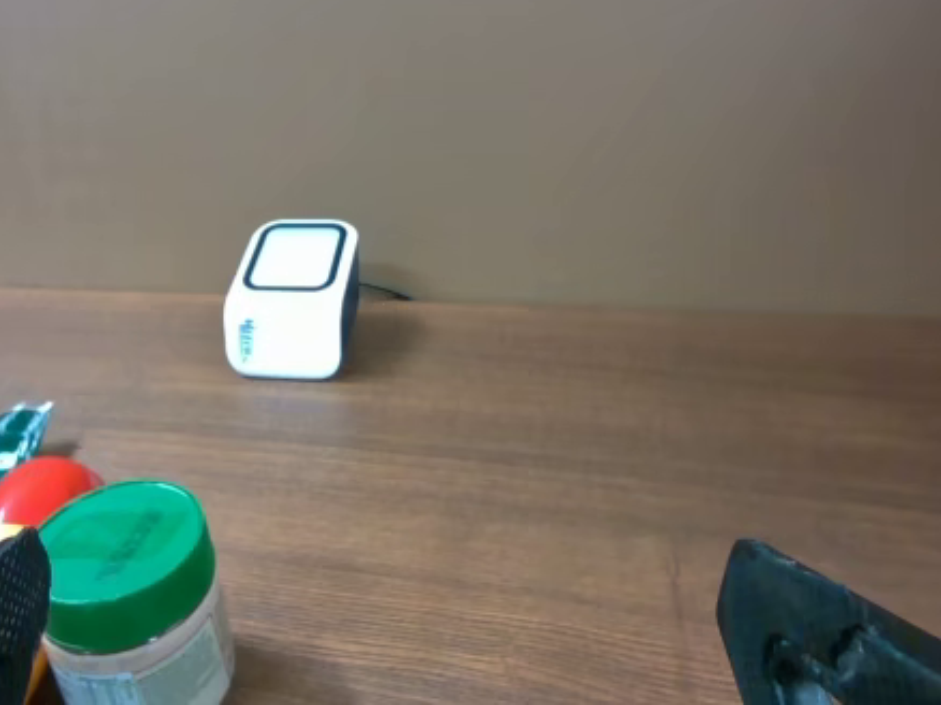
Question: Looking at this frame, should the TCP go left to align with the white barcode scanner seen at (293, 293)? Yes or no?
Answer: yes

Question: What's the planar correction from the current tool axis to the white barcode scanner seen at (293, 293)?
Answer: Go 70 millimetres left and 128 millimetres down.

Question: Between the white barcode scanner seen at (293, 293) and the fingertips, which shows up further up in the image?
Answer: The white barcode scanner seen at (293, 293) is further up in the image.

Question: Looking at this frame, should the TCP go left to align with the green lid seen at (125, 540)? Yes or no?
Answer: yes

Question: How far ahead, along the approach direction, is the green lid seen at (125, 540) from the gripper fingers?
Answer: Looks like 106 millimetres.

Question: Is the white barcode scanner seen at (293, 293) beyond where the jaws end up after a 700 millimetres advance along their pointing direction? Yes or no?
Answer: no

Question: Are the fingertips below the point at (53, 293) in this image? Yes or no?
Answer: Yes.

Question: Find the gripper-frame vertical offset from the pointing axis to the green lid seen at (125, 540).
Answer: Shift 92 millimetres down.

